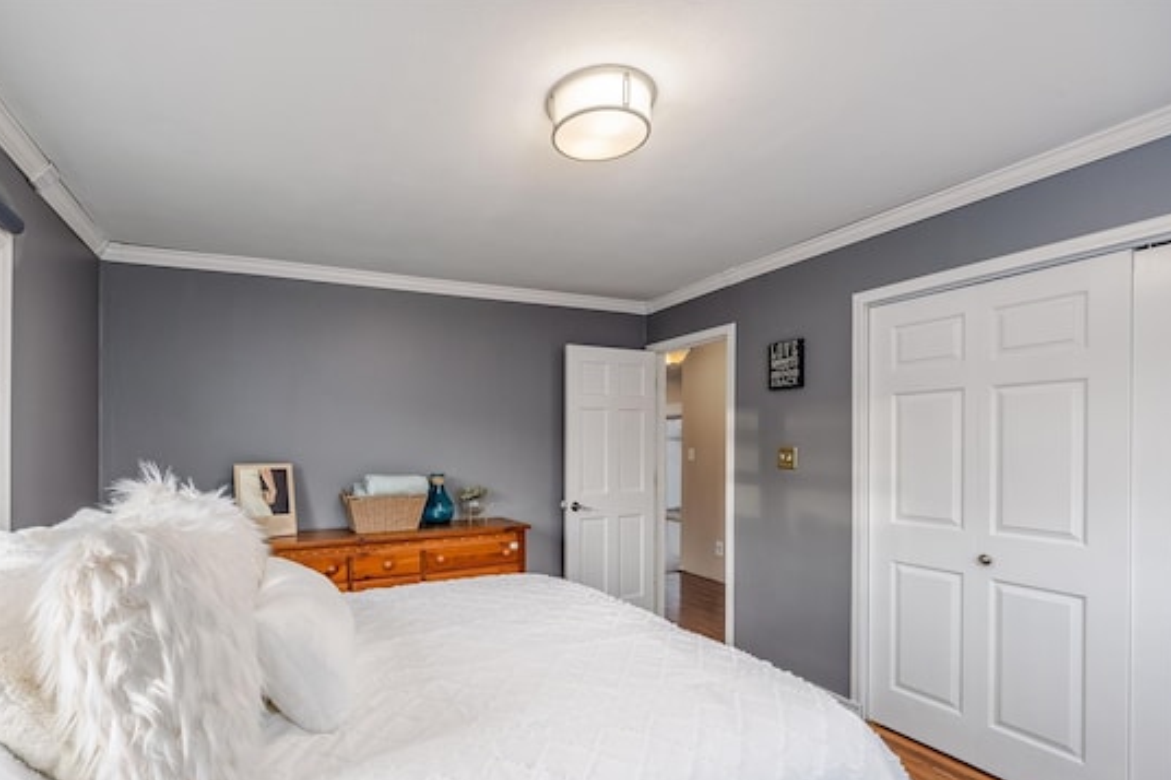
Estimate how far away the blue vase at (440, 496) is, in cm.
357.0
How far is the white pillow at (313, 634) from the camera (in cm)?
124.0
